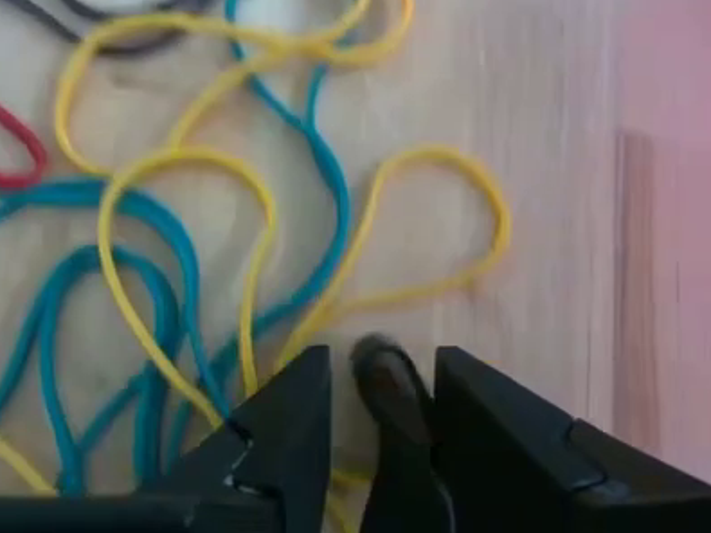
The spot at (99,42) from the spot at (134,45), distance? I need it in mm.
~7 millimeters
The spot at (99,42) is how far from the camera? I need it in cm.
~12.6 centimeters
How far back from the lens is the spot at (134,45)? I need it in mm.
~129 millimeters
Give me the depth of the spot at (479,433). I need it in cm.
~8.5 centimeters
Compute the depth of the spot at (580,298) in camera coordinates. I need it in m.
~0.136 meters
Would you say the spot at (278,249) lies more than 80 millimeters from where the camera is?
yes
